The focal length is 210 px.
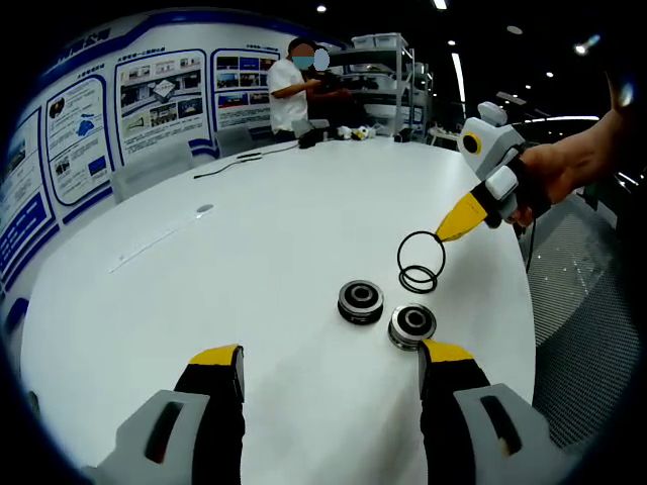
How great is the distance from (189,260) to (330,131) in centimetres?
136.9

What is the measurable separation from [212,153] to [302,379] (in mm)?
2349

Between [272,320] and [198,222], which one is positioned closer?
[272,320]

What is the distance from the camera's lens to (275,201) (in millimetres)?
421

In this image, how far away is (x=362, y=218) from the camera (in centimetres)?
35.4

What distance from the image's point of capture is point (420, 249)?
11.10 inches

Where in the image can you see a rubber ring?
[401,254]

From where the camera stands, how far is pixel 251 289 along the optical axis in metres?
0.225

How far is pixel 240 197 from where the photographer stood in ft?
1.480

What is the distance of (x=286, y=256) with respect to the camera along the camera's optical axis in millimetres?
274

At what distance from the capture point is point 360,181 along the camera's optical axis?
516 mm

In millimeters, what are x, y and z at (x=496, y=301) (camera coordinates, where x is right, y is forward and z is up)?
(203, 192, -65)

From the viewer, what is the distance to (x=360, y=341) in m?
0.174

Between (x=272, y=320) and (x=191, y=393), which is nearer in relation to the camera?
(x=191, y=393)

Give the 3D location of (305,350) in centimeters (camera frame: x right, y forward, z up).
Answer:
(-1.9, 16.7, -8.7)

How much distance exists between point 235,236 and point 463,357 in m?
0.324

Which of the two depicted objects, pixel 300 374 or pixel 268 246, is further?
pixel 268 246

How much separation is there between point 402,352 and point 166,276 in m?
0.305
